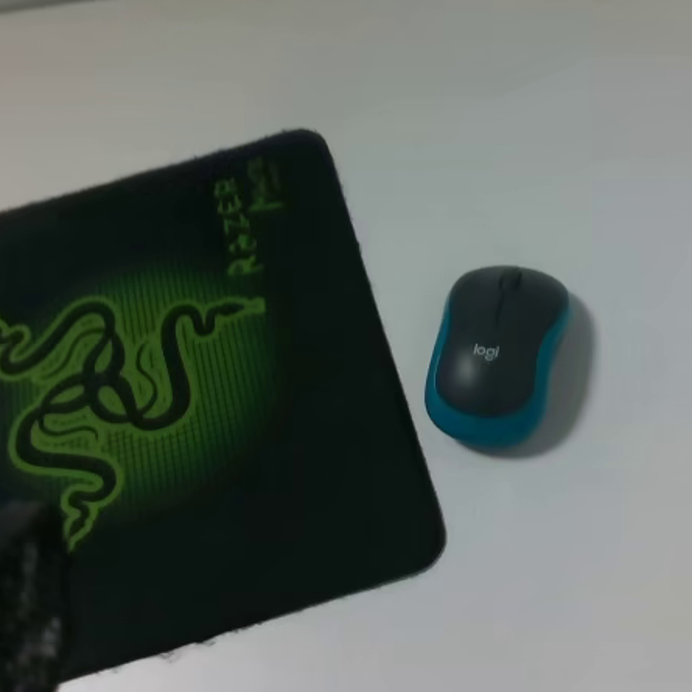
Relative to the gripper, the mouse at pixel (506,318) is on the right.
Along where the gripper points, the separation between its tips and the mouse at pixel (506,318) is 28.3 cm.
